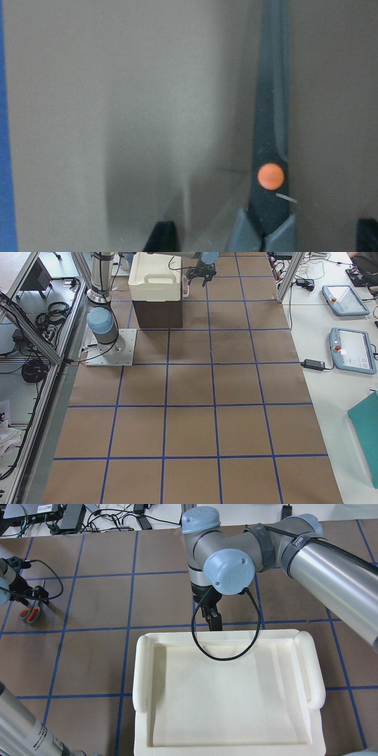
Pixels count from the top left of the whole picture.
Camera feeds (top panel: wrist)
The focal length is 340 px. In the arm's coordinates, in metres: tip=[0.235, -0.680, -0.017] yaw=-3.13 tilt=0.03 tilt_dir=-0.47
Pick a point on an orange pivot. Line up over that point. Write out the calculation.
Orange pivot: pixel (270, 176)
Going straight down, the gripper lands at: (263, 232)
Error right in the picture ≈ 0.001 m
Error up in the picture ≈ 0.033 m
Picture right, in the arm's axes = (cos(yaw), sin(yaw)) = (cos(-3.13), sin(-3.13)) = (-1.000, -0.012)
Picture up, in the arm's axes = (-sin(yaw), cos(yaw)) = (0.012, -1.000)
Move = error right * picture right + error up * picture up = 0.001 * (-1.000, -0.012) + 0.033 * (0.012, -1.000) = (-0.001, -0.033) m
Target = tip + move = (0.235, -0.680) + (-0.001, -0.033) = (0.234, -0.713) m
Distance to move = sqrt((-0.001)^2 + (-0.033)^2) = 0.033 m
Lined up before moving (within 0.02 m)? 0.033 >= 0.02, so no
